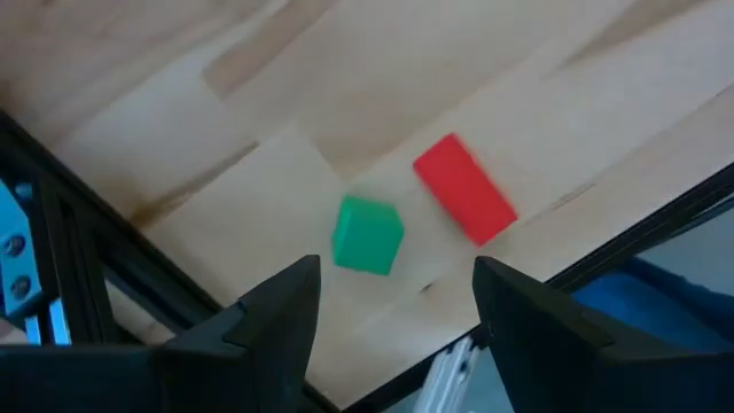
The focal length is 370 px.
- What about the red block, within 7.3 inches of the jaw tips?
- yes
- Where's the green cube relative to the claw, left or right? Answer in a sentence.
- Relative to my fingers, the green cube is on my left.
- Give the along-axis distance from the fingertip plane to the green cube. Answer in a sentence.
- The approach-axis offset between the TCP and the green cube is 3.3 inches.
